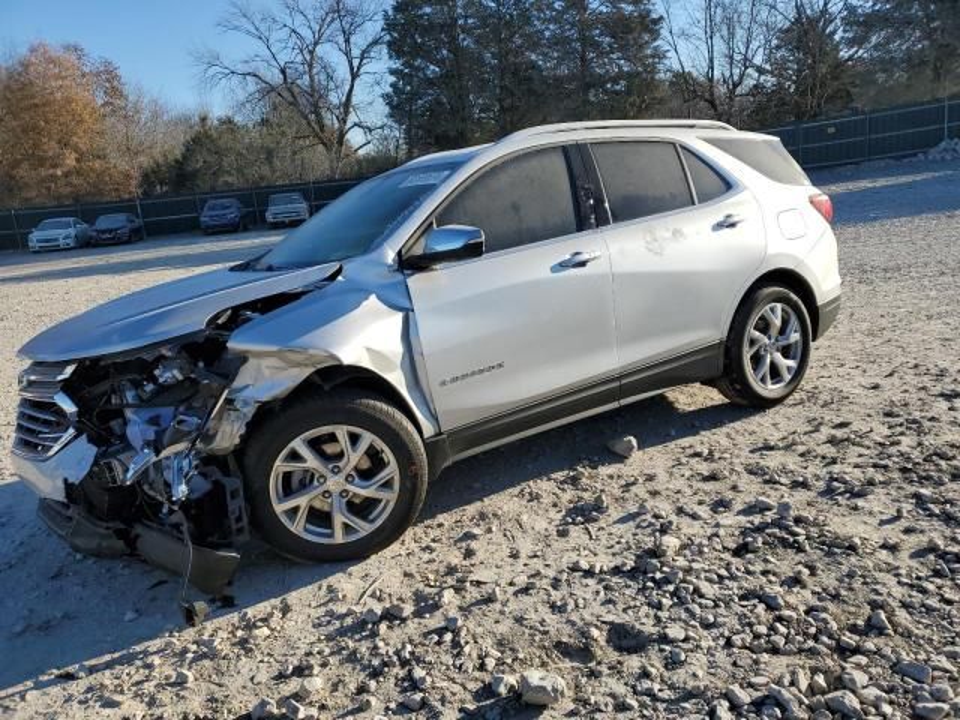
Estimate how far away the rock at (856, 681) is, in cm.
256.2
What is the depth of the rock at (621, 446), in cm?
466.6
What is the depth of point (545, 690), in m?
2.627
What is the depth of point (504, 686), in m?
2.730
